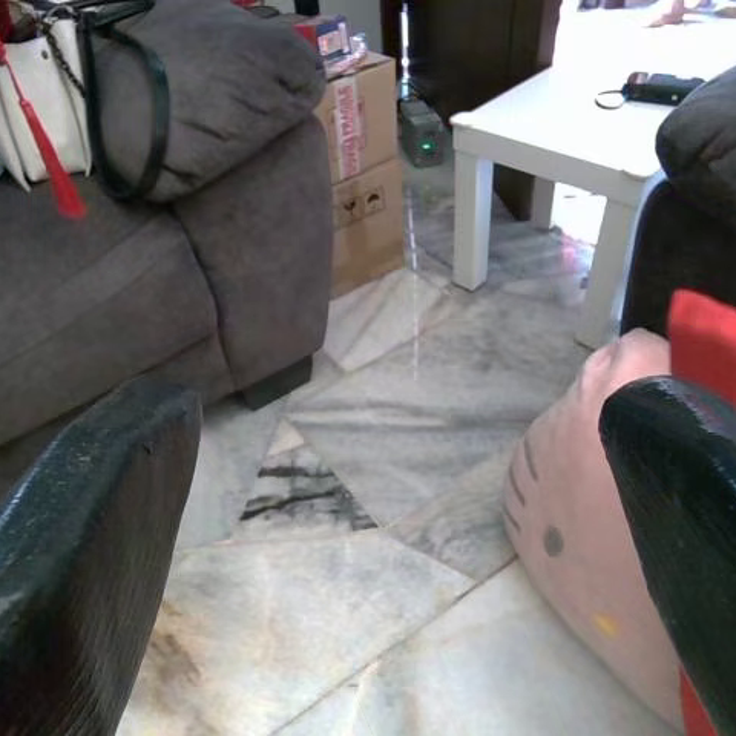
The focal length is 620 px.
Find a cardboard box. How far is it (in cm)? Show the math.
Pixel: (368, 203)
Edges: (367, 281), (369, 171)
Apparent size = √((369 − 367)² + (281 − 171)²) = 110 px
Actual size ≈ 22.6 cm
Depth = focal length × actual size ÷ apparent size = 620 × 22.6 ÷ 110 = 127.4 cm
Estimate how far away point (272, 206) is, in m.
0.837
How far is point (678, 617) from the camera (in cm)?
7.9
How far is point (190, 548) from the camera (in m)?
0.900
